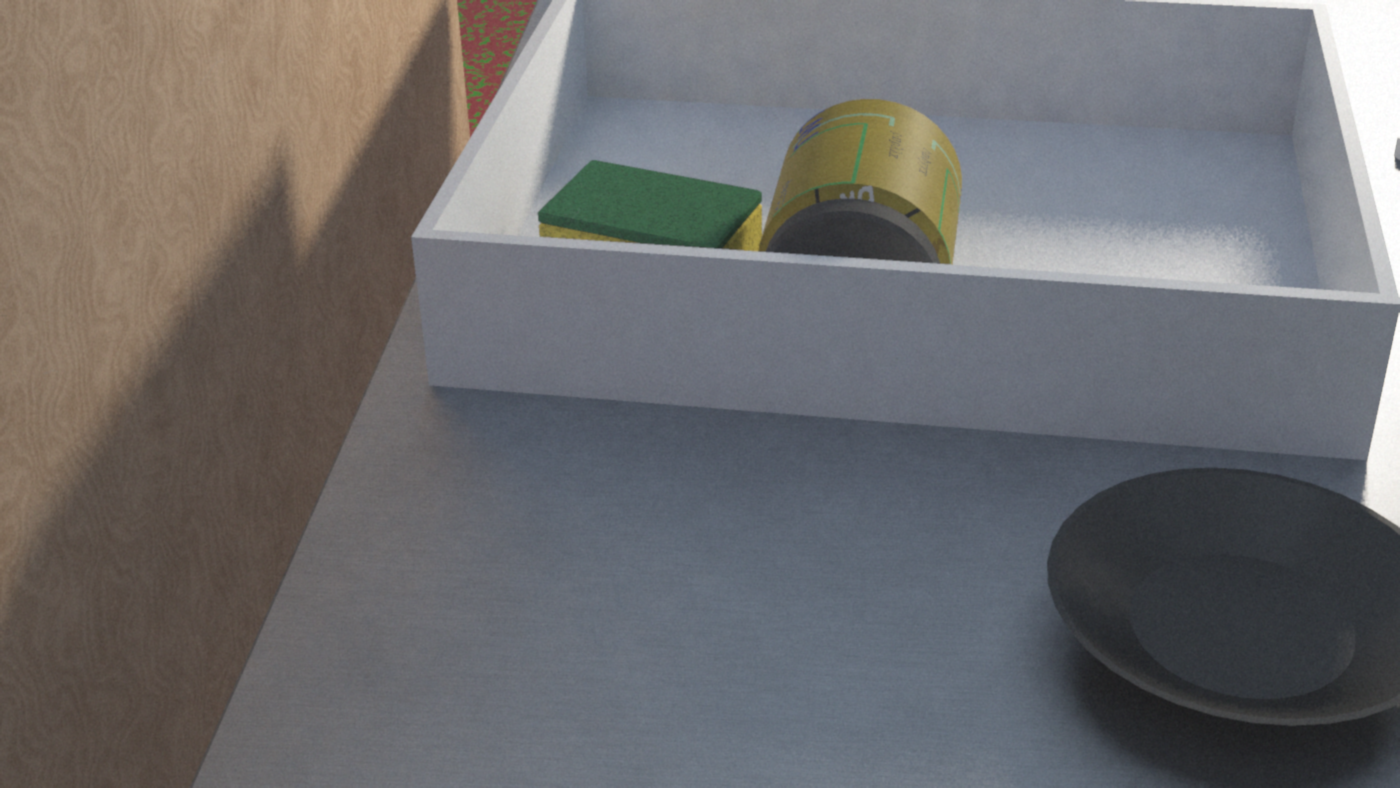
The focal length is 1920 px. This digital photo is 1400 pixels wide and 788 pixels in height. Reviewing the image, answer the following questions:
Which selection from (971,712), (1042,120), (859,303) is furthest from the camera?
(1042,120)

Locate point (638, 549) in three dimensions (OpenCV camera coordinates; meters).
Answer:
(-0.024, 0.061, 0.749)

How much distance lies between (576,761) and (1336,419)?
1.134 ft

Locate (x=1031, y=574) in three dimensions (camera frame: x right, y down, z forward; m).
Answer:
(0.126, 0.069, 0.731)

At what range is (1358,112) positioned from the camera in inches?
41.47

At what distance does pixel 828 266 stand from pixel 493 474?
16.2cm

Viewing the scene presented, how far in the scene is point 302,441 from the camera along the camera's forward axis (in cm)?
106.3

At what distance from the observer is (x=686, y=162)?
3.326 ft

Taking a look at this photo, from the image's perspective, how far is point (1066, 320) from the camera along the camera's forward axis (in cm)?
77.5

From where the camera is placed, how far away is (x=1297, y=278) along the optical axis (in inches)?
35.53

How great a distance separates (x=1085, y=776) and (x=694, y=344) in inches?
10.27

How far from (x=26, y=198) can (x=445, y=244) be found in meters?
0.171

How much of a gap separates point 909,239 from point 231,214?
344 mm

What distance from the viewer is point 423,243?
807 millimetres

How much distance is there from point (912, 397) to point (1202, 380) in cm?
11.8

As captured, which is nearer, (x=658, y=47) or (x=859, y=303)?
(x=859, y=303)

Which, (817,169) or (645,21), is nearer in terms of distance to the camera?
(817,169)

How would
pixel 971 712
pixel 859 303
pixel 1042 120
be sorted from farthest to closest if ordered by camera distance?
pixel 1042 120
pixel 859 303
pixel 971 712

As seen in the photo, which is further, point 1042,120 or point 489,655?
point 1042,120

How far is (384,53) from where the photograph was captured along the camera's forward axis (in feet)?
3.938

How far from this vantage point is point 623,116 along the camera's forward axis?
1.061 m

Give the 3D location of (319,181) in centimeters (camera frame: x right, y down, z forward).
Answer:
(-21.3, -11.9, 107.5)

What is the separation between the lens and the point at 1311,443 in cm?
78.7
